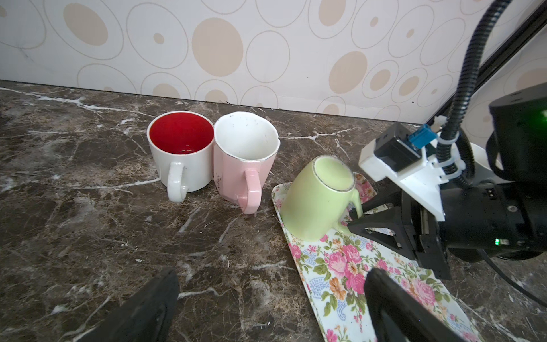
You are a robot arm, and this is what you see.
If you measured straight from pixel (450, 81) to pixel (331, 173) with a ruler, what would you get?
654 millimeters

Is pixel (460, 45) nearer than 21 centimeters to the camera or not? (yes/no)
no

